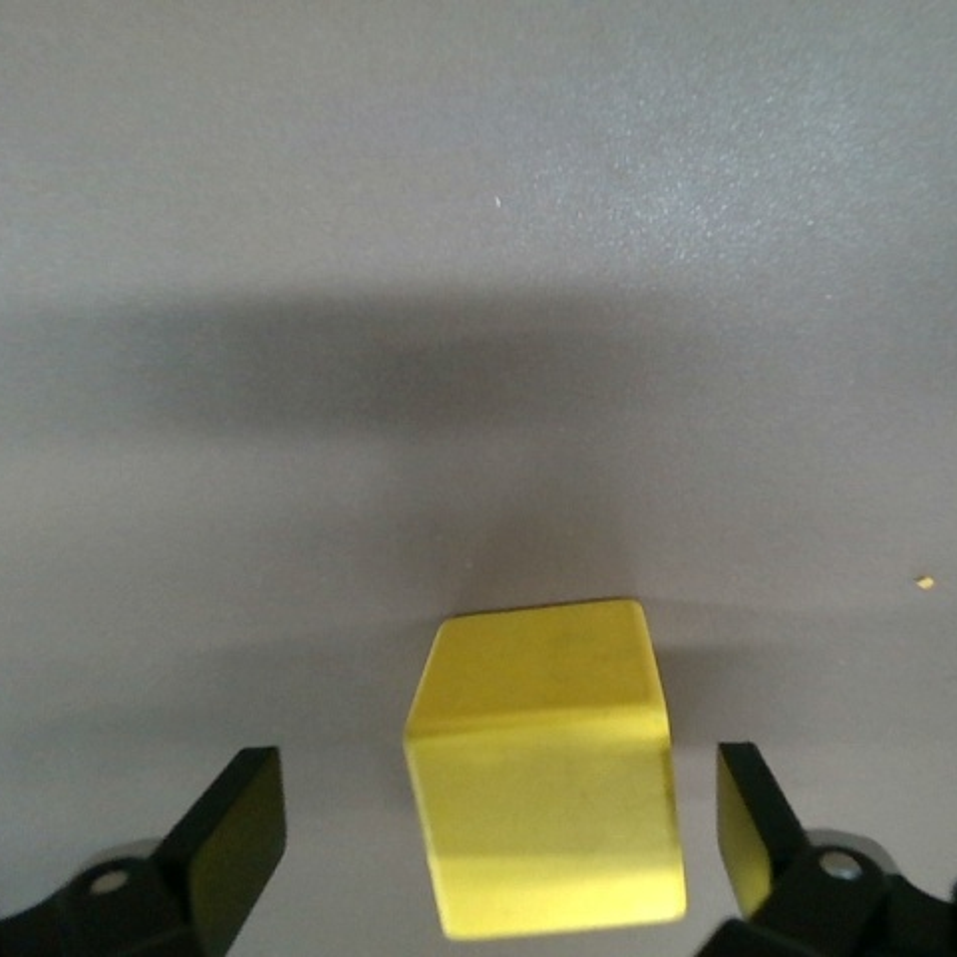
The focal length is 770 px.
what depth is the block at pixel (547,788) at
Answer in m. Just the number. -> 0.142
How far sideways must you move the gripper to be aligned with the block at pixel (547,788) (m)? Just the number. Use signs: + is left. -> -0.010
